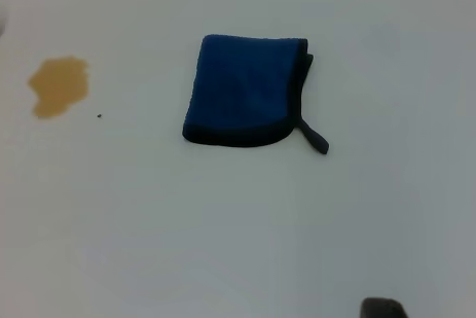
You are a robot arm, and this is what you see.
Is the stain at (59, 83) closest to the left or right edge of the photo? Left.
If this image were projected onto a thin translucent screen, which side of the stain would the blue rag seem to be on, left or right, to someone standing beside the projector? Right.
